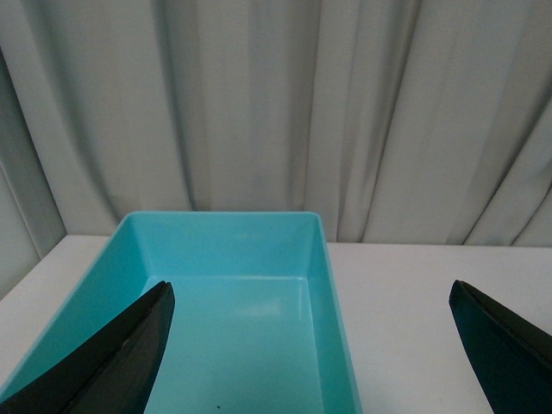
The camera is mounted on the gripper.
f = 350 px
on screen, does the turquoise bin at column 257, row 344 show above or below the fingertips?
below
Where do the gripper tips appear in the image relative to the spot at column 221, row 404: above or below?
above
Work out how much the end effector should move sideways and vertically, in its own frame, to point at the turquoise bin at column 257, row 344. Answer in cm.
left by 2.9, down by 24.7
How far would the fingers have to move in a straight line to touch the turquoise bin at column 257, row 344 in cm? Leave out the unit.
30.6
